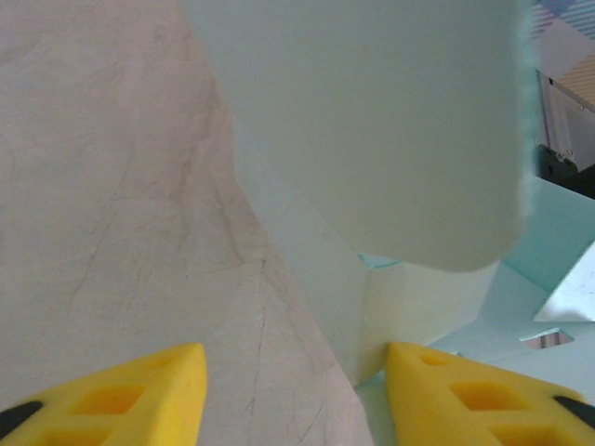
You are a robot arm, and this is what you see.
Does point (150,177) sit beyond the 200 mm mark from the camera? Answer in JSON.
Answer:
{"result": true}
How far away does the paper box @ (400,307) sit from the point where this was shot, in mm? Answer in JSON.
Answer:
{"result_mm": 88}
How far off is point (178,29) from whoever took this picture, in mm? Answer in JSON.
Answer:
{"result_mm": 354}
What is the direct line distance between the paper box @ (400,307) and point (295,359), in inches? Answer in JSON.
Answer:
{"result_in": 7.2}
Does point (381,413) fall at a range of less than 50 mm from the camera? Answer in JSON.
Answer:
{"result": false}
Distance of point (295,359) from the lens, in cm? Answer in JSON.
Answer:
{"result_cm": 25.3}
